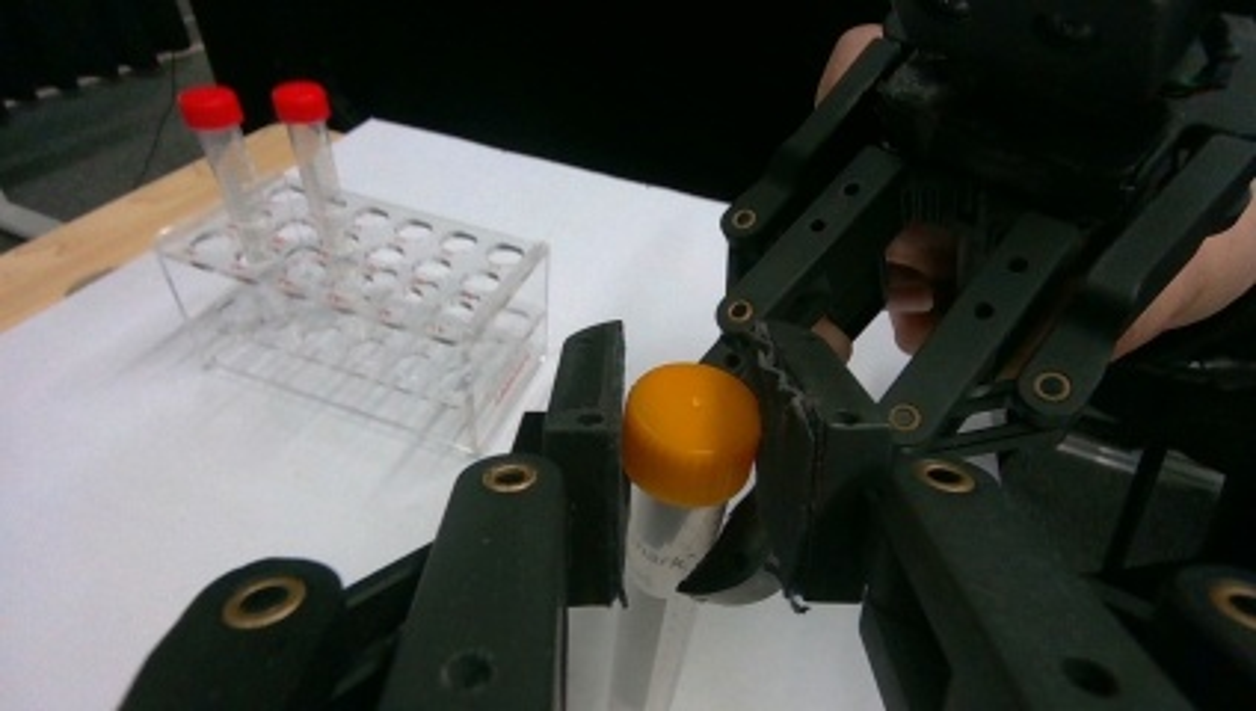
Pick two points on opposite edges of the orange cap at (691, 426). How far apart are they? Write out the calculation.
Real size ~ 1.9 cm
Edge pixels: (691, 365), (691, 505)
Apparent size = 505 - 365 = 140 px
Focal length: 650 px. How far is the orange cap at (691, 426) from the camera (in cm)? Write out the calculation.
Depth = focal length * real size / apparent size = 650 * 1.9 / 140 = 8.8 cm
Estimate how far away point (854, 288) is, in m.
0.156
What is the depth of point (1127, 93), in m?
0.108
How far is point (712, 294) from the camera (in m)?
0.410
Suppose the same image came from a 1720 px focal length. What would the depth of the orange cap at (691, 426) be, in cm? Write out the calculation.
Depth = focal length * real size / apparent size = 1720 * 1.9 / 140 = 23.3 cm
